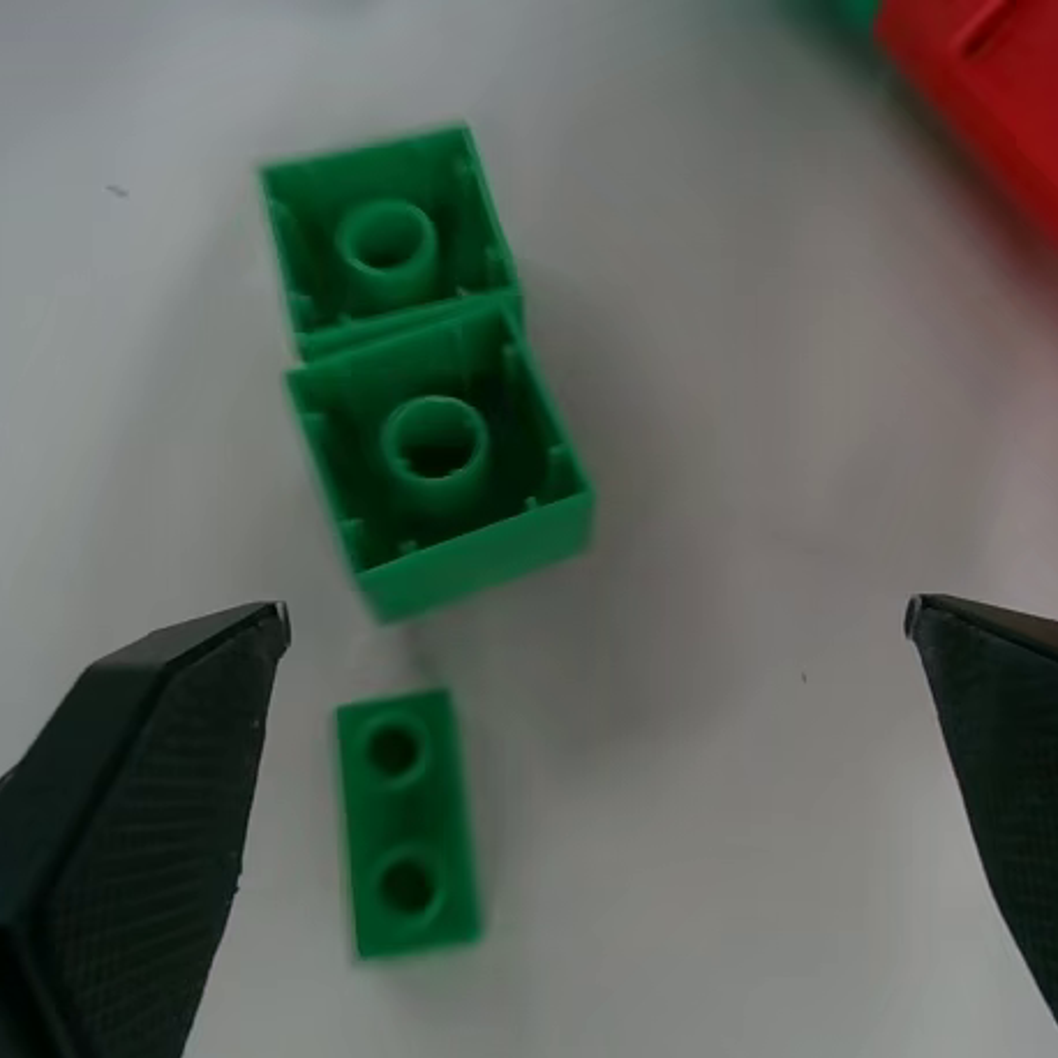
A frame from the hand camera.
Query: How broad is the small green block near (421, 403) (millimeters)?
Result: 34 millimeters
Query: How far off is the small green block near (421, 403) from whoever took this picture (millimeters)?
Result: 128 millimeters
